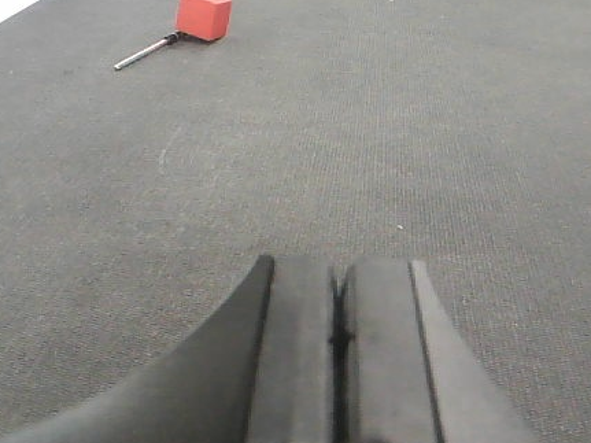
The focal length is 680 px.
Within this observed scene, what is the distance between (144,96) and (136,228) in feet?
0.571

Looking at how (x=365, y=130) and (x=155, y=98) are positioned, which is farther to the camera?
(x=155, y=98)

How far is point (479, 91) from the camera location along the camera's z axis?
0.525 meters

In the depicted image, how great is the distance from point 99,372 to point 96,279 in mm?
58

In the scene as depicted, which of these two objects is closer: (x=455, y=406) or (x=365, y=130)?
(x=455, y=406)

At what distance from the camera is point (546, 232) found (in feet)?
1.180

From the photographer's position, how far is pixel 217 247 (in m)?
0.339

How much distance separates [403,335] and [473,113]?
41.9cm

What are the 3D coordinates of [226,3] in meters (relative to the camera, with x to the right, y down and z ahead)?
(-0.062, -0.196, 0.597)

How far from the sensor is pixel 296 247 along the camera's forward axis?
1.137 feet

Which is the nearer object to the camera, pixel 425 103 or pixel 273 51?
pixel 425 103

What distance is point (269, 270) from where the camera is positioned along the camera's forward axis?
0.114 meters

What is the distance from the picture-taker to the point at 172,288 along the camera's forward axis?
0.311 m

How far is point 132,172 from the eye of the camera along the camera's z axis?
15.82 inches

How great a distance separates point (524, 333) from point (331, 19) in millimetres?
459

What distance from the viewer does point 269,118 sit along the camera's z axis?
18.45 inches

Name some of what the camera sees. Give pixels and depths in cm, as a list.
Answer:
- small red block (206, 13): 58.5 cm
- belt (520, 135): 46.1 cm

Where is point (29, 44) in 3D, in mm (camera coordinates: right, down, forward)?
(-231, -154, 590)
